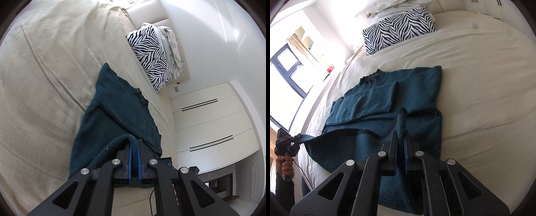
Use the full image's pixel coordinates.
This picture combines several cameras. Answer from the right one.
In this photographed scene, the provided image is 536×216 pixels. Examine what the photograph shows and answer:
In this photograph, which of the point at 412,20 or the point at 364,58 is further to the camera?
the point at 364,58

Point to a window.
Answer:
[285, 71]

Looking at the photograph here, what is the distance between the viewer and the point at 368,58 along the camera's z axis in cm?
65.4

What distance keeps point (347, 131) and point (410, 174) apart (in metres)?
0.203

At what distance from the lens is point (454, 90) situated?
182mm

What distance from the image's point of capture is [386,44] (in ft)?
2.210

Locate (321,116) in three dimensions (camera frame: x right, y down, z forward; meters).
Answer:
(-0.444, 0.049, 0.445)

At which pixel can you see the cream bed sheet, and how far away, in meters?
(477, 82), 0.160 meters

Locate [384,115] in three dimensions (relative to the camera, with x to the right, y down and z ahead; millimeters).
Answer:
(-38, 17, 231)

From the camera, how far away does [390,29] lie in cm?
60.1

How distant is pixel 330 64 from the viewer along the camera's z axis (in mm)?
1881

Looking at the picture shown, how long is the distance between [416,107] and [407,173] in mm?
141

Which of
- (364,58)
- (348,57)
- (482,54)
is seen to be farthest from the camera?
(348,57)

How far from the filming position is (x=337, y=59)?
170.4cm

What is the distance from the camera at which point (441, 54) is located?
0.269 m

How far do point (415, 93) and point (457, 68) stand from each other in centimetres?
12.1

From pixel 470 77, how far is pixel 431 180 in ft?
0.691

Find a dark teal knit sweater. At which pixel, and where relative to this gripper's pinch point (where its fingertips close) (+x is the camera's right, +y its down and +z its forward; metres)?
(403, 92), offset (0.003, -0.071, 0.115)

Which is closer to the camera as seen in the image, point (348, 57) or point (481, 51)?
point (481, 51)

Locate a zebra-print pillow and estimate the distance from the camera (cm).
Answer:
(398, 31), 59.4 cm

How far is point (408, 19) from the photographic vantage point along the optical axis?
53.2 cm
